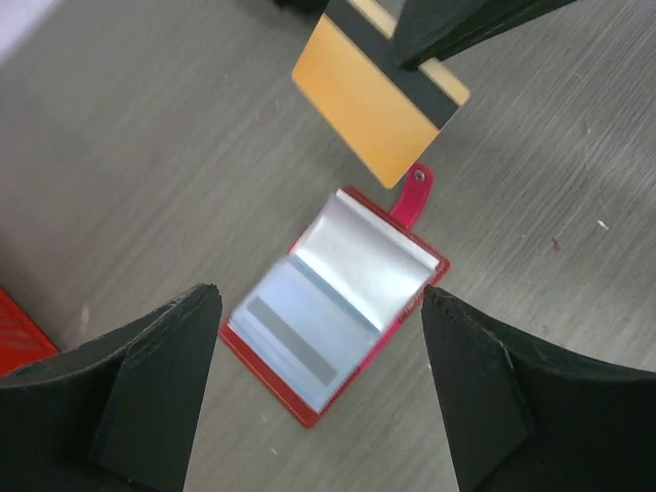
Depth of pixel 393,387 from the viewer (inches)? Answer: 11.0
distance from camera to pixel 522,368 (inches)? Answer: 3.0
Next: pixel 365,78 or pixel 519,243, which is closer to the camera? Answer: pixel 365,78
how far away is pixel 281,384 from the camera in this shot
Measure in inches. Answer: 11.5
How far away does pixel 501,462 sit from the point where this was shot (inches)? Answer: 3.3
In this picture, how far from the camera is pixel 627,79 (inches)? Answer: 12.0
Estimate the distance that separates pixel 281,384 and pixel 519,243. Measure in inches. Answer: 7.9
